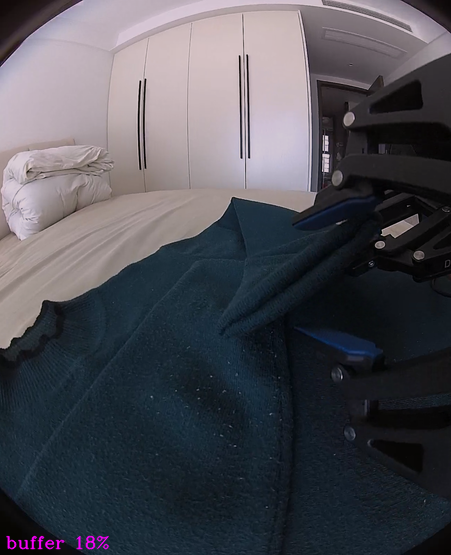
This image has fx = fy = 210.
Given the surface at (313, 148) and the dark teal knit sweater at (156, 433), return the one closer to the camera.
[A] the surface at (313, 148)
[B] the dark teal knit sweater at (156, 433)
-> [B]
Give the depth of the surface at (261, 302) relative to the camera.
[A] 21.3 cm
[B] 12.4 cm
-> [B]
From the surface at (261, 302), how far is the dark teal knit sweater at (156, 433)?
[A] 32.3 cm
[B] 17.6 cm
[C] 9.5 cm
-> [C]
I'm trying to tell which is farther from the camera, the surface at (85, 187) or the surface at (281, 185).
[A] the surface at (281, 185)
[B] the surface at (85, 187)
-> [A]
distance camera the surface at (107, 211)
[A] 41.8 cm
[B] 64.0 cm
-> [B]
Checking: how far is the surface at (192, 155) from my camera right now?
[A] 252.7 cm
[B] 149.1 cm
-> [B]
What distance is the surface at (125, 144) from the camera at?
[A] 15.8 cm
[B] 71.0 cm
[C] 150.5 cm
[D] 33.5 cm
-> [C]
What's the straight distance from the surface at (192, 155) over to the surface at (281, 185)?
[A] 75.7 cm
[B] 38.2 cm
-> [A]
